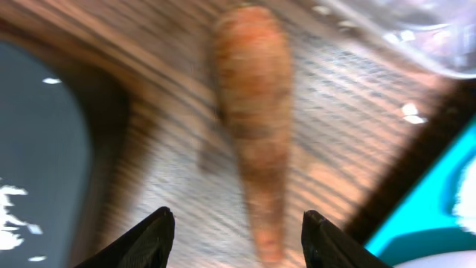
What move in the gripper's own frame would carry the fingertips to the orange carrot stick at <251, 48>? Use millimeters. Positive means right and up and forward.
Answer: [6, 61, 29]
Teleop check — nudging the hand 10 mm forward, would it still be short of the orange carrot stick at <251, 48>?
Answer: Yes
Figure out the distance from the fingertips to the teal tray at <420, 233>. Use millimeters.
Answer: 94
